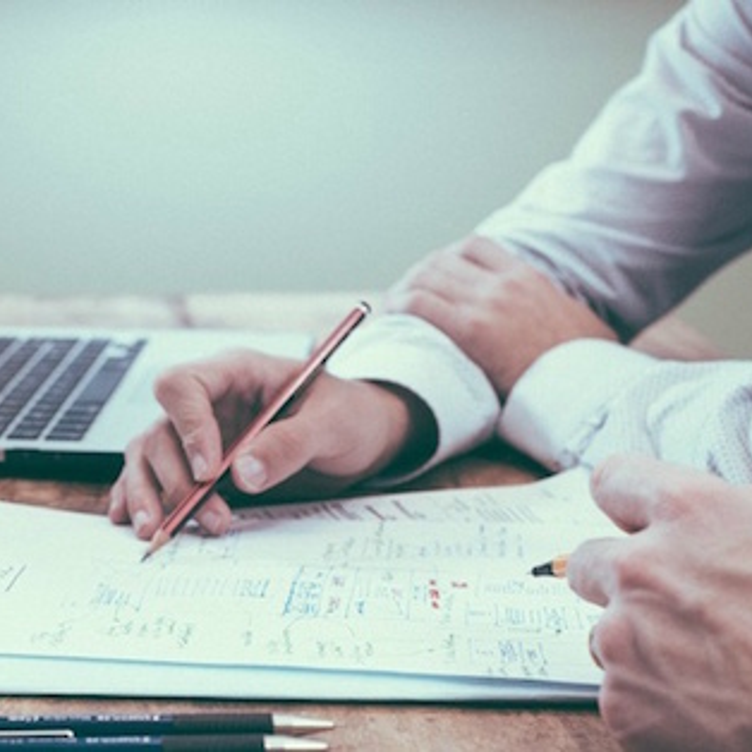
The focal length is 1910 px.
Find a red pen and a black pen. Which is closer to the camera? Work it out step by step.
Red pen: at (259, 425), depth ≈ 84.3 cm
Black pen: at (108, 724), depth ≈ 64.9 cm
Comparison: 64.9 < 84.3
Closer: black pen
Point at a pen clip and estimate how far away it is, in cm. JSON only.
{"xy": [13, 734], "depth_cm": 64.5}
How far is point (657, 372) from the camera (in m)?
0.924
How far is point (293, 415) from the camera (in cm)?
86.3
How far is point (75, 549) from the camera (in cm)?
79.3
